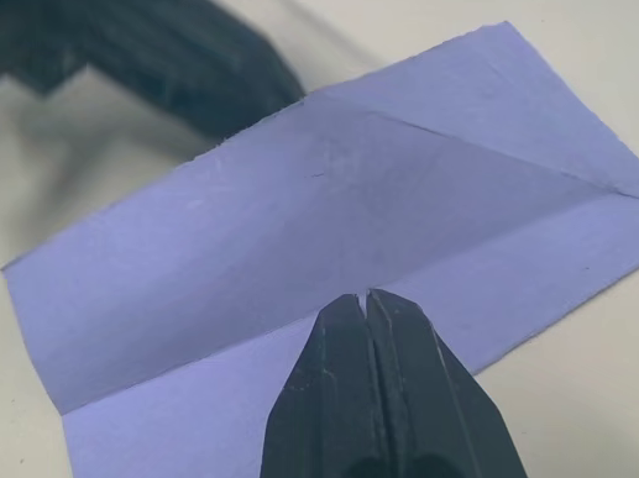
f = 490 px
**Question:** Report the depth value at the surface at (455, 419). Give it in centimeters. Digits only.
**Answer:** 6.0

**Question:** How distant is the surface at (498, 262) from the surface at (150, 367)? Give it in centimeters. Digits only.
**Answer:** 8.5

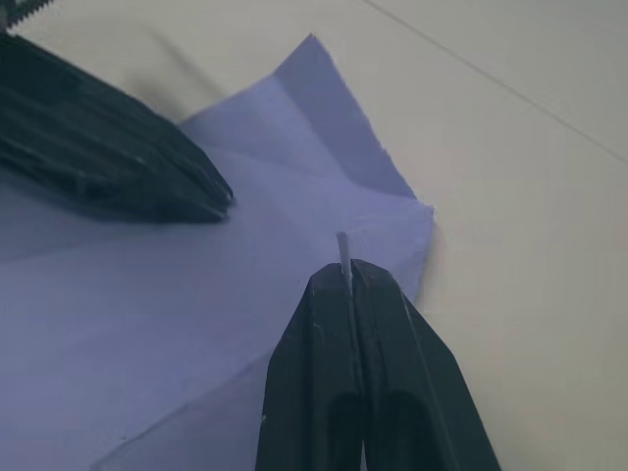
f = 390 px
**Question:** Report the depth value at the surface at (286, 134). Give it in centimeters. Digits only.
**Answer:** 14.5

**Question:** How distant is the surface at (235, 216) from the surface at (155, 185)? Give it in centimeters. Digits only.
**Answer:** 2.7

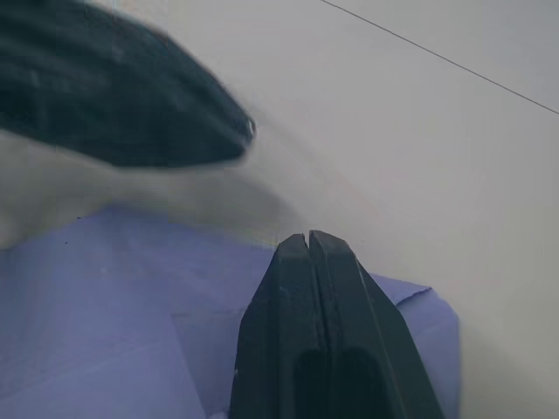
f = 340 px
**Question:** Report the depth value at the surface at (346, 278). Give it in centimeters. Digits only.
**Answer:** 6.8

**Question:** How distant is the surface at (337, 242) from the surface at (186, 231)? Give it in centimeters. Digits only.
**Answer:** 5.4

